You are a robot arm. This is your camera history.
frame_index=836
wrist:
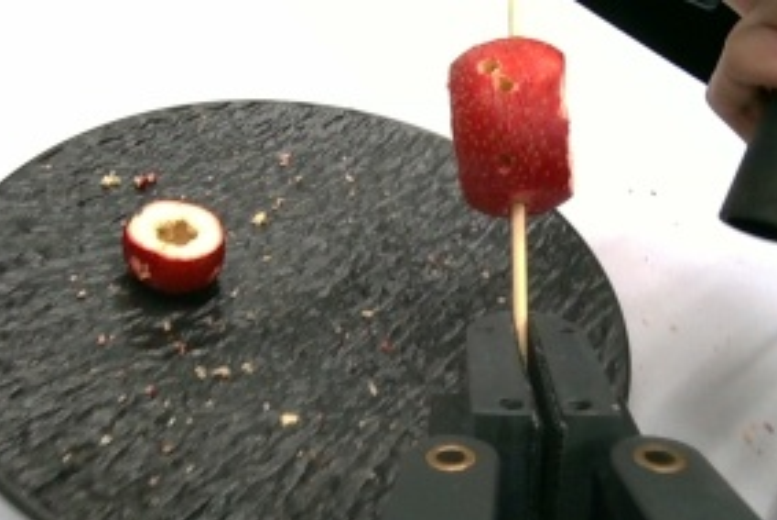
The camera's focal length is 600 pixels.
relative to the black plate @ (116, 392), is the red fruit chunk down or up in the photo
up
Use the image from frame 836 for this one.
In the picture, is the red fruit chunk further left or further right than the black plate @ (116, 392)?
right
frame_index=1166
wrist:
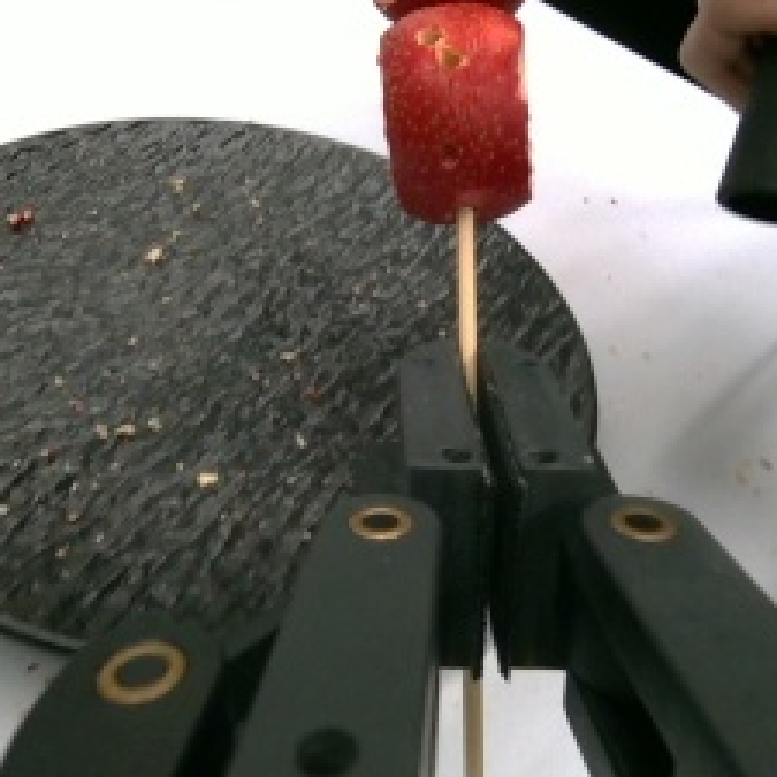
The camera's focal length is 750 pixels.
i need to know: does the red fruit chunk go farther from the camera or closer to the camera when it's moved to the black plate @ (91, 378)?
farther
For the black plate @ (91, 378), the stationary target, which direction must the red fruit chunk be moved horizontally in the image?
left
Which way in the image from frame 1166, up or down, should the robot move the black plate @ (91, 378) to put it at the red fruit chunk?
up
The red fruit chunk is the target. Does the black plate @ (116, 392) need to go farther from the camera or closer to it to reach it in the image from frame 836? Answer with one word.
closer
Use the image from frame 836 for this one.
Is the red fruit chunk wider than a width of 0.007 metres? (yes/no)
yes
